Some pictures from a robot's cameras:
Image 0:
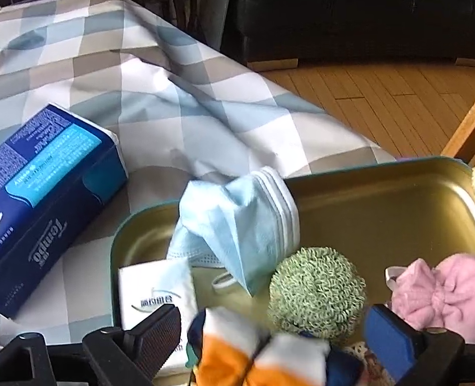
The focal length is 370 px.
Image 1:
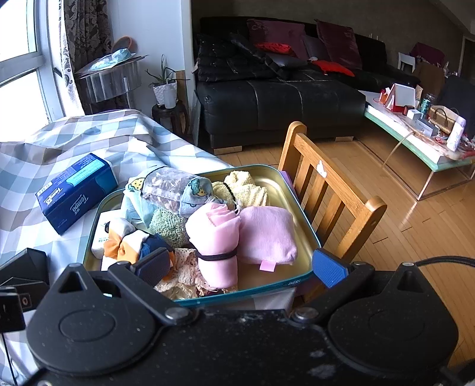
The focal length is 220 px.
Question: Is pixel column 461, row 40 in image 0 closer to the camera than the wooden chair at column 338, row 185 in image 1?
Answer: No

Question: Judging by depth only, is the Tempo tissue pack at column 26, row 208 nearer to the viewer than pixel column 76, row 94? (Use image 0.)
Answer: Yes

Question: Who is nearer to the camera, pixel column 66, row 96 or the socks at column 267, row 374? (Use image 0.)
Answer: The socks at column 267, row 374

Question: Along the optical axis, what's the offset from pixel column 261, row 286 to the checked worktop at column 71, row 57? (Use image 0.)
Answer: 186 mm

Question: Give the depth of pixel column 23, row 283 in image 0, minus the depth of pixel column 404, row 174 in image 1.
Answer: -826 mm

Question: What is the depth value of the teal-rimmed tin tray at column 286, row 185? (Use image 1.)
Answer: 322 mm

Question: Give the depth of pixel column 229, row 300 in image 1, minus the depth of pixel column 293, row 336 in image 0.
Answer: 35 mm

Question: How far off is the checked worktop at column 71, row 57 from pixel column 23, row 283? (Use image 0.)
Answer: 315 mm

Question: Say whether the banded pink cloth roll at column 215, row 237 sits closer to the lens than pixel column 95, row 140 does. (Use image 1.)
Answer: Yes

